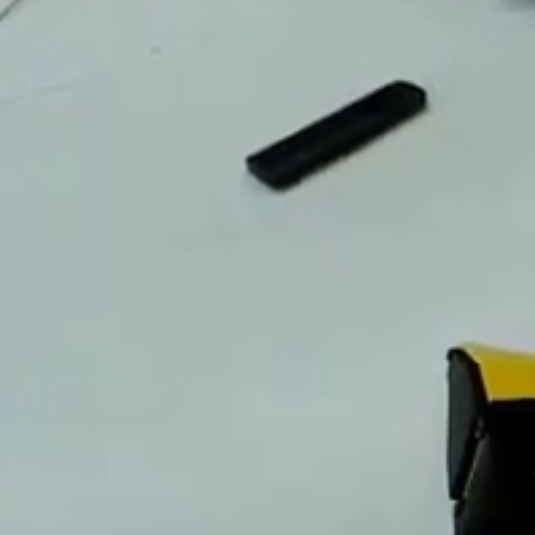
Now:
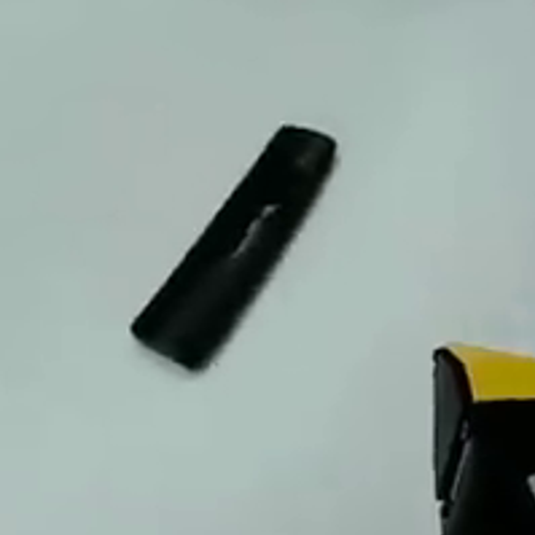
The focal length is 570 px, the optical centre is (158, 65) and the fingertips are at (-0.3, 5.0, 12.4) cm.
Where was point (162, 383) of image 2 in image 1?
[254, 195]
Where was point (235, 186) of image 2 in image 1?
[348, 103]
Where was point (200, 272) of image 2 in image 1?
[306, 142]
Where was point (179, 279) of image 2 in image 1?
[291, 141]
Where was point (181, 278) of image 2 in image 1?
[292, 141]
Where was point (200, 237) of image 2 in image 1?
[314, 123]
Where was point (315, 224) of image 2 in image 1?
[397, 137]
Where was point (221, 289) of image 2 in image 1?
[318, 151]
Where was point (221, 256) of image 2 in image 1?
[324, 136]
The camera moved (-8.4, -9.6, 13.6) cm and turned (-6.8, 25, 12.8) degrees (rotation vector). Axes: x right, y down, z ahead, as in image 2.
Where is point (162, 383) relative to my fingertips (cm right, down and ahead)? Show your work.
In image 1: (254, 195)
Lens distortion: too large to triangulate
Estimated depth ≈ 22.3 cm
Right of the camera ≈ 0.2 cm
Down from the camera ≈ 14.0 cm
Offset = (right, down, depth) - fingertips = (0.2, 14.0, 22.3) - (-0.3, 5.0, 12.4) = (0.5, 9.0, 9.9) cm
Would closing now pinch that exact spot? no
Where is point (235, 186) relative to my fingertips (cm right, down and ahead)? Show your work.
In image 1: (348, 103)
Lens distortion: small
Without the rotation = (348, 103) rotated by (6.8, -25, -12.8) degrees = (90, 21)
Parallax in y = 21 - 186 = -165 px
Pixels from centre = 21 - 65 = -44 px
Depth = (focal length · move down - pixels from centre · move ahead) / parallax = (570 · (-9.6) - (-44) · 13.6) / (-165) = (-5472 - (-598.4)) / (-165) = -4873.6 / (-165) = 29.5 cm
Right of the camera = (x - centre x) · depth / focal length = (235 - 158) · 29.5 / 570 = 4.0 cm
Down from the camera = (y - centre y) · depth / focal length = (186 - 65) · 29.5 / 570 = 6.3 cm
Offset = (right, down, depth) - fingertips = (4.0, 6.3, 29.5) - (-0.3, 5.0, 12.4) = (4.3, 1.3, 17.1) cm
Would closing now pinch that exact spot? no
